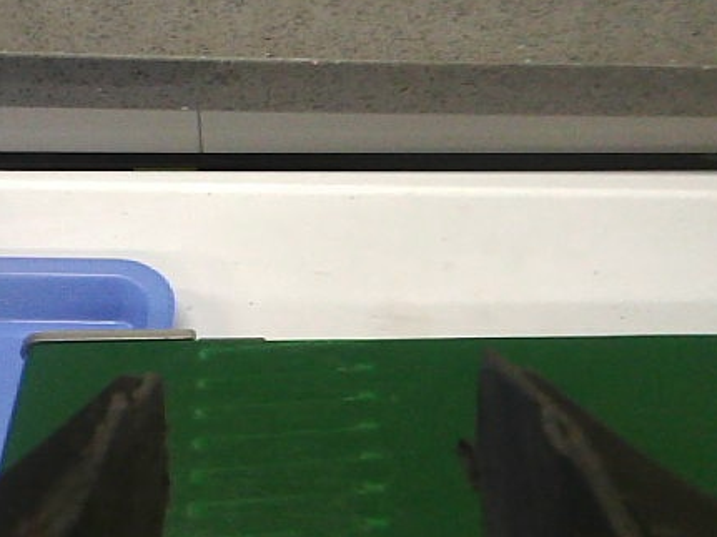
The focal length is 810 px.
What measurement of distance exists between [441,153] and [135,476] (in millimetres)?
489

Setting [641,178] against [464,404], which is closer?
[464,404]

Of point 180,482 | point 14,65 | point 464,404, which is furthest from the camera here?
point 14,65

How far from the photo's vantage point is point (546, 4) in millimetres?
543

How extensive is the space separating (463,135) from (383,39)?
3.47 inches

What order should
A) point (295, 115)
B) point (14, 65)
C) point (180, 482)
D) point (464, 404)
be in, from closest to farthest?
point (180, 482) < point (464, 404) < point (14, 65) < point (295, 115)

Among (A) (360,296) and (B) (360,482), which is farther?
(A) (360,296)

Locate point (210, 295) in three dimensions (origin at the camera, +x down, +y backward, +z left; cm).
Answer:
(1.6, -48.3, 8.8)

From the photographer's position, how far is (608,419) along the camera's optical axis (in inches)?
14.64

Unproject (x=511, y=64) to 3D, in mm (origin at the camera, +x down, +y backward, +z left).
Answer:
(-125, -499, -93)

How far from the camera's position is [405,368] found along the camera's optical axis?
0.38 metres

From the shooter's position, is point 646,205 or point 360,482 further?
point 646,205

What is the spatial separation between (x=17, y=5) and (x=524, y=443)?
1.631 feet

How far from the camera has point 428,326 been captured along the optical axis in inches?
18.89

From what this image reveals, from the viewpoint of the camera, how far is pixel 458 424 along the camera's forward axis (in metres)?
0.36

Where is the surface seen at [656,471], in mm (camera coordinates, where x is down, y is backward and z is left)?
(21, -87, -30)

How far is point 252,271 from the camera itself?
497 millimetres

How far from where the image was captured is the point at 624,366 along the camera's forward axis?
1.280 feet

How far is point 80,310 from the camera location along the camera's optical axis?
1.505 feet

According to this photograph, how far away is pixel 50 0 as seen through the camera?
0.50 metres

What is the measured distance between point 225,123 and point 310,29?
0.08 meters

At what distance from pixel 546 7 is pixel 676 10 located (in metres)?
0.09

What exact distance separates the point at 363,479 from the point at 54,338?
0.15 metres
